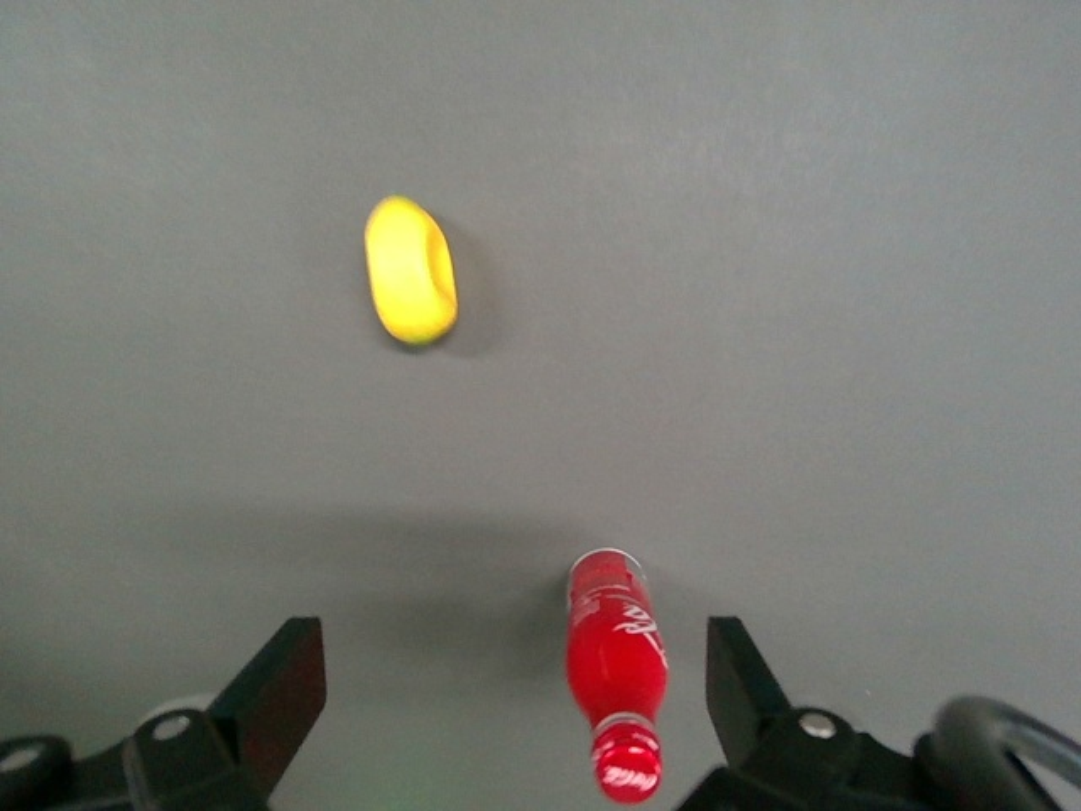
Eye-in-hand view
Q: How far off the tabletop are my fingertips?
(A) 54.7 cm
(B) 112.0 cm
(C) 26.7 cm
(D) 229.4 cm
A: C
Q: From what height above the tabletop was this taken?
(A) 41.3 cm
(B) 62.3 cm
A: A
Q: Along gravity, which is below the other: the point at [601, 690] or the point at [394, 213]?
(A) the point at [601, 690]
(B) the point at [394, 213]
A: B
